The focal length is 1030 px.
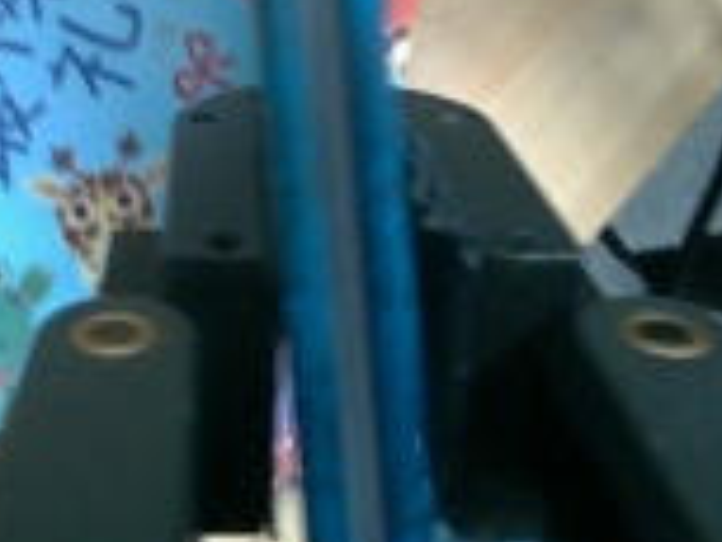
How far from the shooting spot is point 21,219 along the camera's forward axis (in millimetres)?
299

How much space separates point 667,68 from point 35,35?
300 millimetres

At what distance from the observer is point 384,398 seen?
0.08 metres

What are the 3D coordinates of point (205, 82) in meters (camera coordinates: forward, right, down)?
(0.330, -0.051, -0.062)

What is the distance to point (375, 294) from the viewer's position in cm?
8.1

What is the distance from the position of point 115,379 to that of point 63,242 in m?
0.25

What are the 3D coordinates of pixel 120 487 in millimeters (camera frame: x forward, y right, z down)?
(60, -14, 13)

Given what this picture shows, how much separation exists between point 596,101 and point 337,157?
1.304 feet

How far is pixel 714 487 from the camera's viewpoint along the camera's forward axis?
0.06 metres

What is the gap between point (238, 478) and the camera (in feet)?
0.28

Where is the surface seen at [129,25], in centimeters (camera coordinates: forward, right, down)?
(31.3, -7.3, -7.8)

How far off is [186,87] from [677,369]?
27.3 cm

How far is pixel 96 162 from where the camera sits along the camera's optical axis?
1.021ft

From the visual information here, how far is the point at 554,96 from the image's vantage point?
44.3cm

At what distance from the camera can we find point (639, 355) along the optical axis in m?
0.08

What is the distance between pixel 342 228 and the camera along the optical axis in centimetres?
8.0
